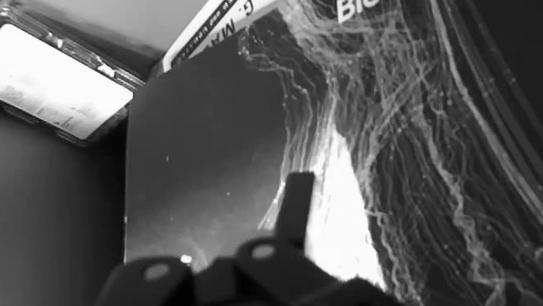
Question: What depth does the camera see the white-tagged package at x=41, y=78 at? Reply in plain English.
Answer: Roughly 44.7 centimetres from the viewpoint.

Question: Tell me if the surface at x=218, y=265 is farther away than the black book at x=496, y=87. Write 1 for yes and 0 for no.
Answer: 0

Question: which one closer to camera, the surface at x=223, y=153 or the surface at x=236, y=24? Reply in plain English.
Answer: The surface at x=223, y=153 is the nearer one.

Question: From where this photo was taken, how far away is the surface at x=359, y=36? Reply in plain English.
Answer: I'd say 20.8 centimetres.

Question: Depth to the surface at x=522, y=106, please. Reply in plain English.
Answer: Depth: 15.8 centimetres.

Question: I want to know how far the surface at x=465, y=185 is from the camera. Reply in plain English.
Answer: Somewhere near 16.6 centimetres.

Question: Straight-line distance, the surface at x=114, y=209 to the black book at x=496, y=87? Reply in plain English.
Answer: Best guess: 36.4 centimetres.

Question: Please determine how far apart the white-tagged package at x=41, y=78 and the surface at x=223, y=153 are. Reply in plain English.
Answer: Roughly 24.7 centimetres in a straight line.

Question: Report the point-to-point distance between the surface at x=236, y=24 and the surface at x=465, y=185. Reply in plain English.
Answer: My estimate is 16.2 centimetres.

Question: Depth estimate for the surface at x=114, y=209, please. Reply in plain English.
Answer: About 47.5 centimetres from the camera.

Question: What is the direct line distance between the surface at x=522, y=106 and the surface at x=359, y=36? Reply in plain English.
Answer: Around 6.9 centimetres.

